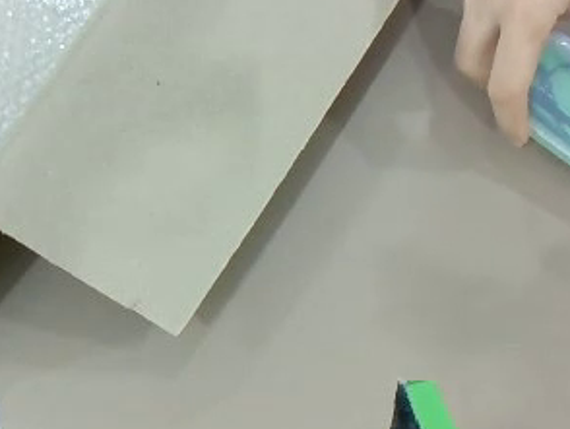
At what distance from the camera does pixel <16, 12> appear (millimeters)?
Roughly 412 mm.
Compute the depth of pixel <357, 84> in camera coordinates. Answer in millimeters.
I'd say 416 mm.
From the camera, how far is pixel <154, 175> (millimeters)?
Roughly 341 mm from the viewpoint.
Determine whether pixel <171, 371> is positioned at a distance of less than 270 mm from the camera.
No.
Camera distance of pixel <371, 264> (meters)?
Its depth is about 0.396 m.
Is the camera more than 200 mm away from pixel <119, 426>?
Yes.
